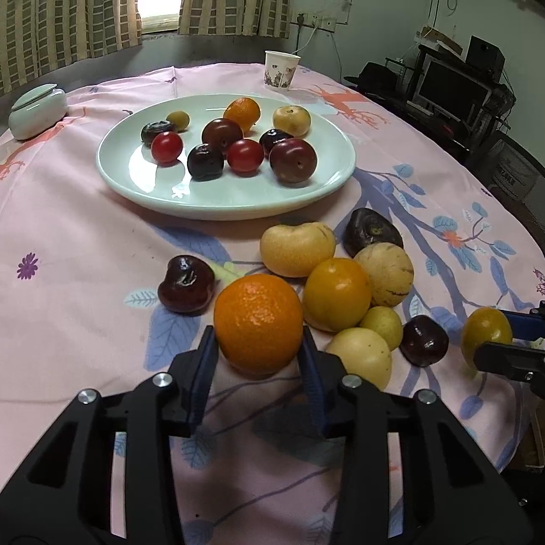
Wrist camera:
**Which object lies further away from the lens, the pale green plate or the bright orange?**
the pale green plate

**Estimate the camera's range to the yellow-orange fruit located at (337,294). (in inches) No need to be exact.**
5 inches

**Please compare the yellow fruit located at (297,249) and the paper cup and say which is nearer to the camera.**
the yellow fruit

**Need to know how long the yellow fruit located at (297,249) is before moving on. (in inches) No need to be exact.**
2 inches

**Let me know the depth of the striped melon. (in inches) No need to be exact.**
5 inches

